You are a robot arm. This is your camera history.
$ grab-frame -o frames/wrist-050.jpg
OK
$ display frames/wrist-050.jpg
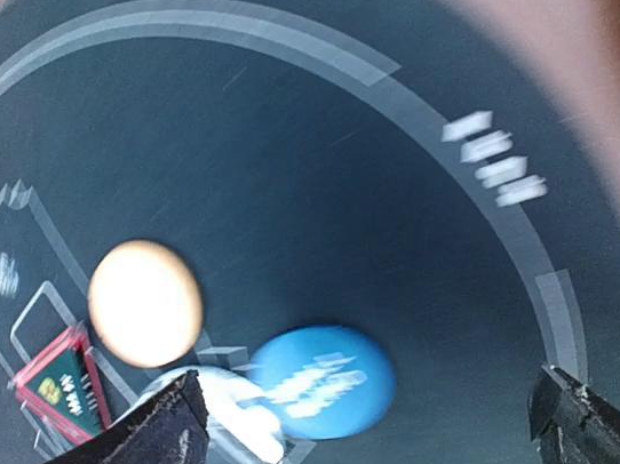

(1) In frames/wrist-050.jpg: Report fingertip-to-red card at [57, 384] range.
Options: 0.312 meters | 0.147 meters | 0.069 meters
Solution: 0.147 meters
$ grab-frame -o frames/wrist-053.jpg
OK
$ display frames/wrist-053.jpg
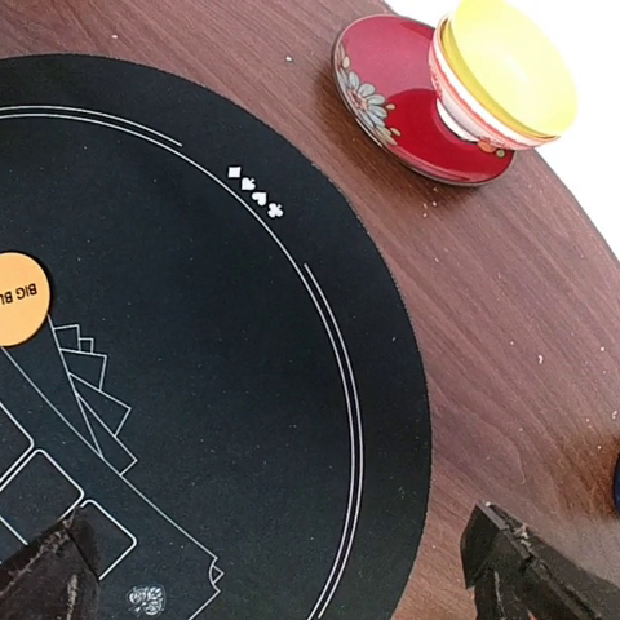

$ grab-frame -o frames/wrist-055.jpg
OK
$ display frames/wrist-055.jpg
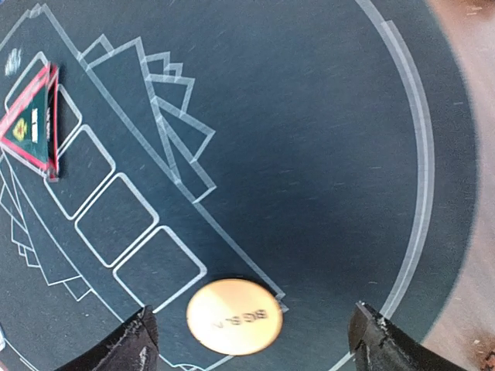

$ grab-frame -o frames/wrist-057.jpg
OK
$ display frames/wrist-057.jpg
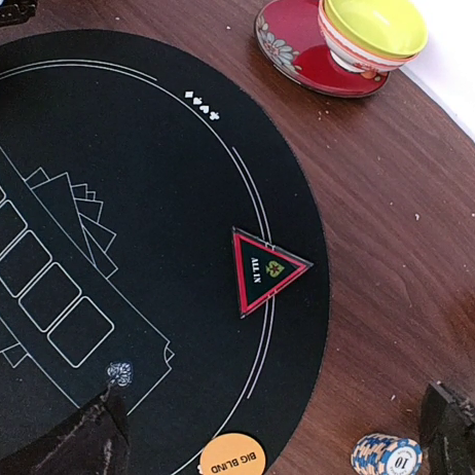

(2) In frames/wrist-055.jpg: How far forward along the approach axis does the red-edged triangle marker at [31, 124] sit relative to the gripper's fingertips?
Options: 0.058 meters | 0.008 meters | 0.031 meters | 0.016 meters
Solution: 0.058 meters
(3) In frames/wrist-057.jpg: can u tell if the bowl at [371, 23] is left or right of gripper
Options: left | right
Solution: right
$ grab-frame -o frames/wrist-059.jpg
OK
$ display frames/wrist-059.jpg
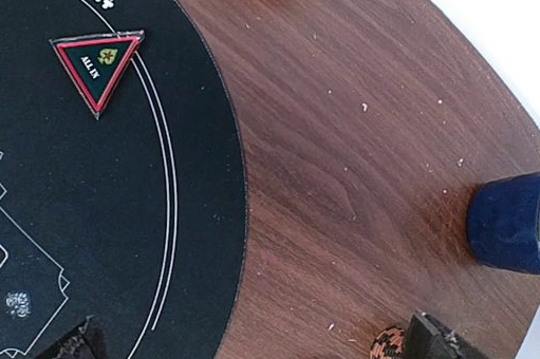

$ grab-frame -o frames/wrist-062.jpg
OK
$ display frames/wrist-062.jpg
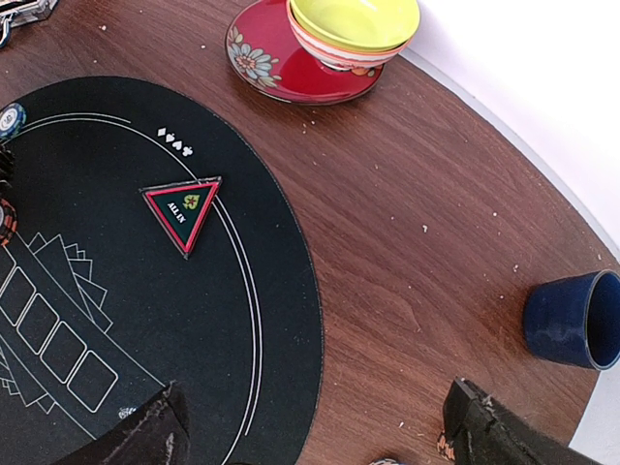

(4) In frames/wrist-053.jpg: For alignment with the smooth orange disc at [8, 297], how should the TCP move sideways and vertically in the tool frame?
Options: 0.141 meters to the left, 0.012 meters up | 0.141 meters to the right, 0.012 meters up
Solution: 0.141 meters to the left, 0.012 meters up
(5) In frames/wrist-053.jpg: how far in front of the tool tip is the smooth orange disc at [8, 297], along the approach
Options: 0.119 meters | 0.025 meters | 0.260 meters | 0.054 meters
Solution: 0.119 meters
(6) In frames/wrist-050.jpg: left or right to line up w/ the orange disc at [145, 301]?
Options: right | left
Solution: left
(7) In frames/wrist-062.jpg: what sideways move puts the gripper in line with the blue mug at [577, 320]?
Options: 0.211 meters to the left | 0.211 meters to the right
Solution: 0.211 meters to the right
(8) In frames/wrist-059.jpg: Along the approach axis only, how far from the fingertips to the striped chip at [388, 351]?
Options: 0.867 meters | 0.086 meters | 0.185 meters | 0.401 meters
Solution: 0.086 meters
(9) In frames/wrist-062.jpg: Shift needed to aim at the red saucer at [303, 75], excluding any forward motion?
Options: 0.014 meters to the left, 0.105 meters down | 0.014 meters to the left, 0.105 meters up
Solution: 0.014 meters to the left, 0.105 meters up
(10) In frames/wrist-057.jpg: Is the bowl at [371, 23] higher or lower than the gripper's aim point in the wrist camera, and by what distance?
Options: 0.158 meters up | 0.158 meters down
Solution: 0.158 meters up
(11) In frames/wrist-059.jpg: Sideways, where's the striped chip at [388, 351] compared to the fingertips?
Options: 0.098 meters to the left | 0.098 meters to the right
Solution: 0.098 meters to the right
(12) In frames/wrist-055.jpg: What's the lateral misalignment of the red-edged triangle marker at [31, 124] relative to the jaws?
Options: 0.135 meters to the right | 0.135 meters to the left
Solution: 0.135 meters to the left
